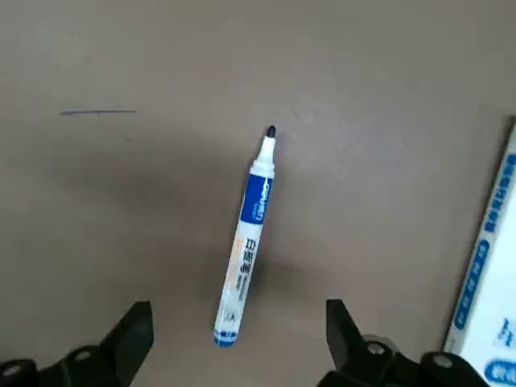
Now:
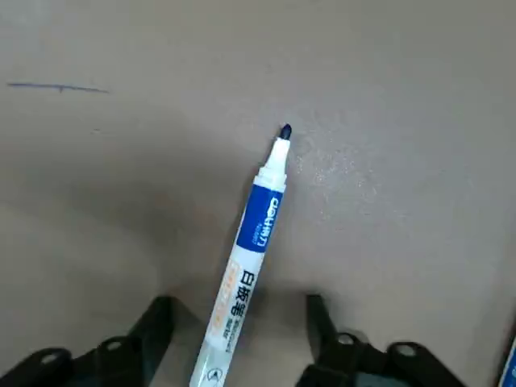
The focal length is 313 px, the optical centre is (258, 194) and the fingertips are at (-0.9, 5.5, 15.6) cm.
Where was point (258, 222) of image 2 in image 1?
[255, 202]
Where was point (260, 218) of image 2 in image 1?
[256, 199]
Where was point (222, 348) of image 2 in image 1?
[236, 297]
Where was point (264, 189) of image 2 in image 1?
[258, 176]
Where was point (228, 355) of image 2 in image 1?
[241, 303]
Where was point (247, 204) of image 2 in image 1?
[246, 189]
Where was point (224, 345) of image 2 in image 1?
[237, 295]
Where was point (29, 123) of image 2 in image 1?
[78, 141]
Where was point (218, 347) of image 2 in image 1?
[233, 296]
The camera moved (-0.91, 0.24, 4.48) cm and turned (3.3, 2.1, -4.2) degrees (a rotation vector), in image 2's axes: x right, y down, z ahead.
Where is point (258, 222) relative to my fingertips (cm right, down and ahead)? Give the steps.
Same point in image 1: (255, 202)
Lens distortion: small
With the camera's turn undone = (255, 202) rotated by (-3.3, -2.1, 4.2) degrees = (242, 219)
Shift in x = 242 - 258 = -16 px
Pixels from centre = 242 - 258 = -16 px
Depth = (focal length * move right - pixels from centre * move ahead) / shift = (313 * (-0.91) - (-16) * 4.48) / (-16) = (-284.83 - (-71.68)) / (-16) = -213.15 / (-16) = 13.3 cm
Right of the camera = (x - centre x) * depth / focal length = (258 - 258) * 13.3 / 313 = 0.0 cm
Down from the camera = (y - centre y) * depth / focal length = (222 - 194) * 13.3 / 313 = 1.2 cm
Offset = (right, down, depth) - fingertips = (0.0, 1.2, 13.3) - (-0.9, 5.5, 15.6) = (0.9, -4.3, -2.3) cm
Is that point where the fingertips would close? no
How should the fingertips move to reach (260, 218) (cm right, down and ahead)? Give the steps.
Same point in image 1: (256, 199)
Lens distortion: small
With the camera's turn undone = (256, 199) rotated by (-3.3, -2.1, 4.2) degrees = (243, 216)
Shift in x = 243 - 260 = -17 px
Pixels from centre = 243 - 258 = -15 px
Depth = (focal length * move right - pixels from centre * move ahead) / shift = (313 * (-0.91) - (-15) * 4.48) / (-17) = (-284.83 - (-67.2)) / (-17) = -217.63 / (-17) = 12.8 cm
Right of the camera = (x - centre x) * depth / focal length = (260 - 258) * 12.8 / 313 = 0.1 cm
Down from the camera = (y - centre y) * depth / focal length = (218 - 194) * 12.8 / 313 = 1.0 cm
Offset = (right, down, depth) - fingertips = (0.1, 1.0, 12.8) - (-0.9, 5.5, 15.6) = (1.0, -4.5, -2.8) cm
Is that point where the fingertips would close? no
